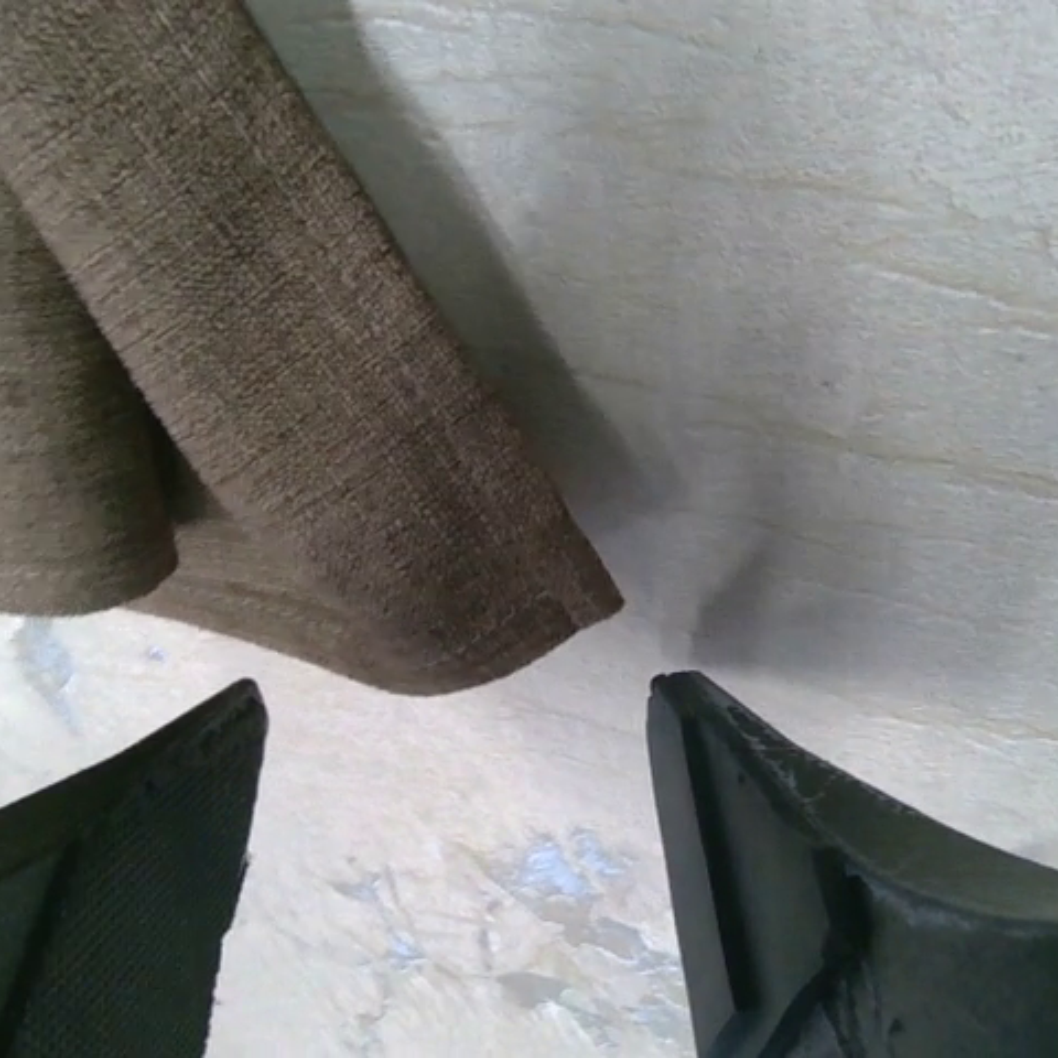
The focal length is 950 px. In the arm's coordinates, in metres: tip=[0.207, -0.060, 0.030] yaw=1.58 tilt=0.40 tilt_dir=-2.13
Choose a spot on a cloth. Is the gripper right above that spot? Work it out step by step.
Cloth: pixel (16, 353)
Going straight down, the gripper lands at: (471, 698)
Error right in the image ≈ -0.062 m
Error up in the image ≈ 0.053 m
Image right, in the arm's axes = (cos(yaw), sin(yaw)) = (cos(1.58), sin(1.58)) = (-0.009, 1.000)
Image up, in the arm's axes = (-sin(yaw), cos(yaw)) = (-1.000, -0.009)
Move = error right × image right + error up × image up = -0.062 × (-0.009, 1.000) + 0.053 × (-1.000, -0.009) = (-0.052, -0.062) m
Goal = tip + move = (0.207, -0.060) + (-0.052, -0.062) = (0.155, -0.122) m
Distance to move = √((-0.052)² + (-0.062)²) = 0.081 m
Lined up (within 0.02 m)? 0.081 ≥ 0.02, so no
